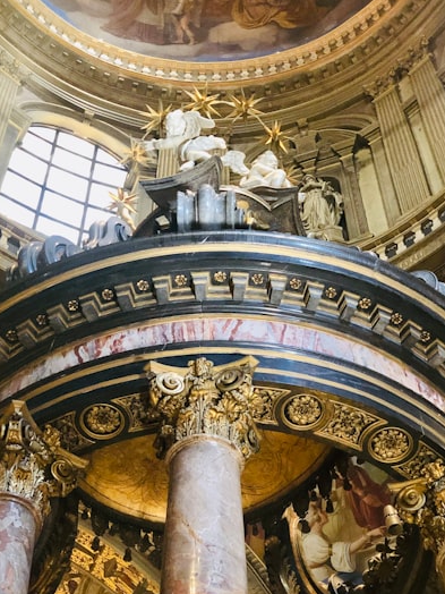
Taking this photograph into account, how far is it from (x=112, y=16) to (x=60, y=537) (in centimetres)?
1362

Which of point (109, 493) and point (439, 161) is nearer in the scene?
point (109, 493)

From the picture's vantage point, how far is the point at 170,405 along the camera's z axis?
21.3 ft

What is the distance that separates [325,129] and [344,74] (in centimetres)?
120

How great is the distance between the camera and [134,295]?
7.14 m

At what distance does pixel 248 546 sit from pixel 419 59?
9183 millimetres

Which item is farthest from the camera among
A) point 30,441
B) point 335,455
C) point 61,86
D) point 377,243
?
point 61,86

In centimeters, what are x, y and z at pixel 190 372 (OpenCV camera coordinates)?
(-22, 53, 665)

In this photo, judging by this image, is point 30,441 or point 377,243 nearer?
point 30,441

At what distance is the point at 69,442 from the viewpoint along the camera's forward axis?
707 cm

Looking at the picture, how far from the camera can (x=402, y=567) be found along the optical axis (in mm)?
7741

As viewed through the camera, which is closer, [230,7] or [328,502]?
[328,502]

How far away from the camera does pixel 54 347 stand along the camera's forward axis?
283 inches

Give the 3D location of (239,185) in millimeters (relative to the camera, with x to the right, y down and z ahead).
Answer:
(156, -1028, 8728)

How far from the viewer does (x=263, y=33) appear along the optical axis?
19.3 meters

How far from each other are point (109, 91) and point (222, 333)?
38.2ft

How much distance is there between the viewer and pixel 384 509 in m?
10.1

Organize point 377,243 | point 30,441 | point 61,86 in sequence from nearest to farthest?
point 30,441 → point 377,243 → point 61,86

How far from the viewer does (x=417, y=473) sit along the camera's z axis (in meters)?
6.97

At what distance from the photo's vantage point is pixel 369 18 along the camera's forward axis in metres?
17.5

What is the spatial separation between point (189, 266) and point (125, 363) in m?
0.87

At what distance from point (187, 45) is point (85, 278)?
13195 mm

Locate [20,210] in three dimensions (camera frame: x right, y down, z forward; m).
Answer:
(-3.12, -1.34, 14.61)
